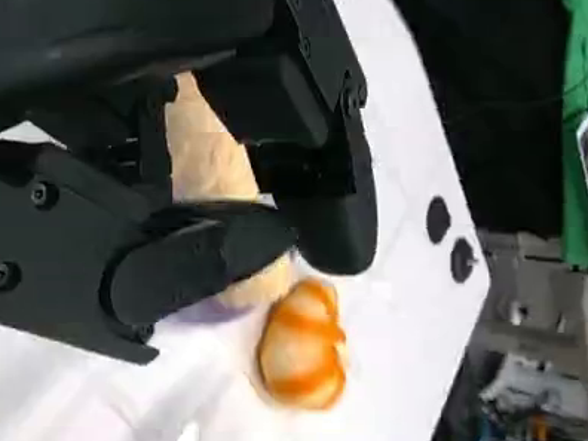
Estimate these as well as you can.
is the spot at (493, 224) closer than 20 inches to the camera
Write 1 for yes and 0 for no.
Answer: 0
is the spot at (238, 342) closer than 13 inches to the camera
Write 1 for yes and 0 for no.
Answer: 0
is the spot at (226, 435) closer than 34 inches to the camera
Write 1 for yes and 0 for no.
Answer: 1
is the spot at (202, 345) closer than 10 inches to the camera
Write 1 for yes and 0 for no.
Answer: 0
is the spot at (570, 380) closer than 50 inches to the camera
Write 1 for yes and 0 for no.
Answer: 0
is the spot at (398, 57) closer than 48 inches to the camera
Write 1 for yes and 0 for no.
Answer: 1
